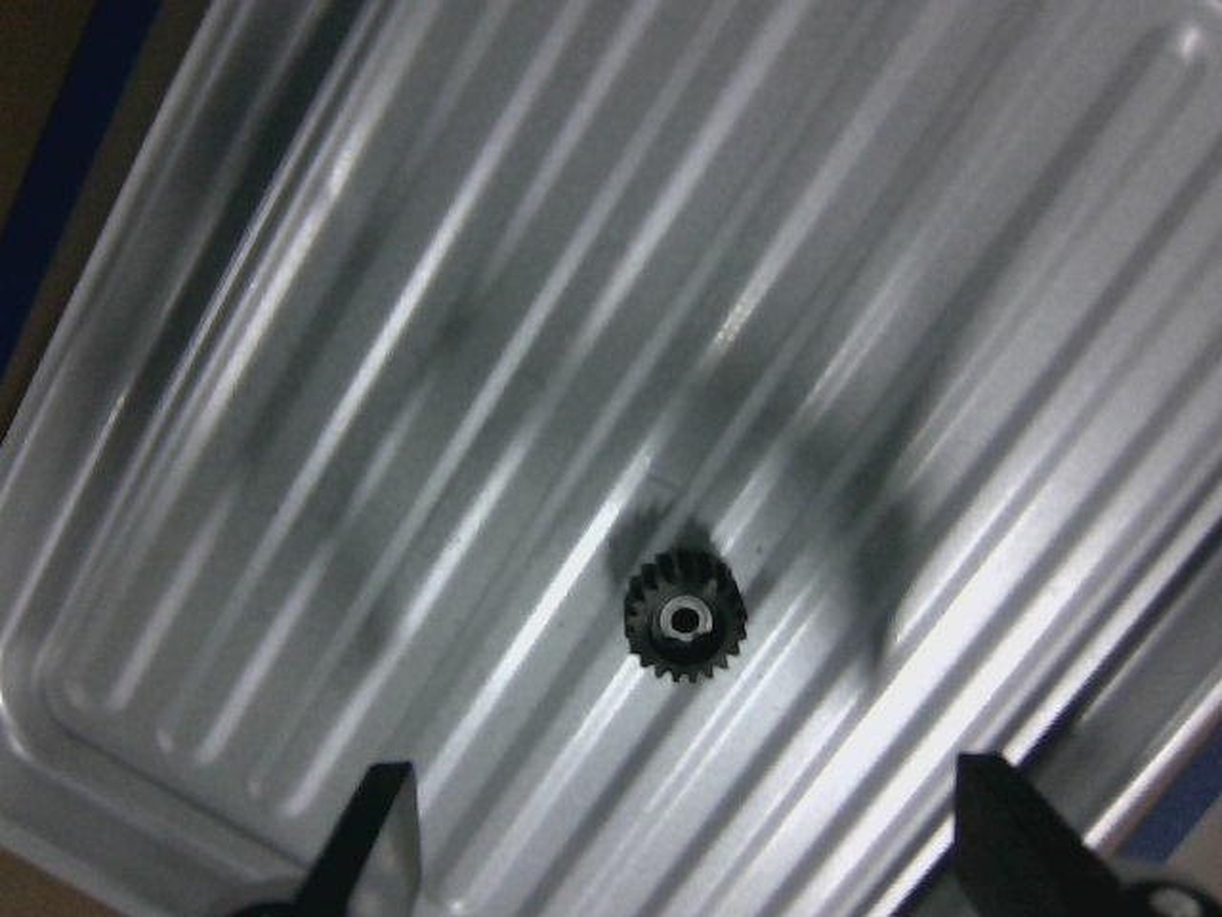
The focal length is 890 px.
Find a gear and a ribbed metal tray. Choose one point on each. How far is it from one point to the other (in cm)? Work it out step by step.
Gear: pixel (684, 612), depth ≈ 15.3 cm
Ribbed metal tray: pixel (478, 304), depth ≈ 15.3 cm
Difference across the image ≈ 6.4 cm
Depth difference = 15.3 − 15.3 = 0.0 cm
Total distance = √(difference across the image² + depth difference²) = √(6.4² + 0.0²) = 6.4 cm
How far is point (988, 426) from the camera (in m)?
0.153
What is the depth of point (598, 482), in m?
0.158
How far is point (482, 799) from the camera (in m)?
0.172
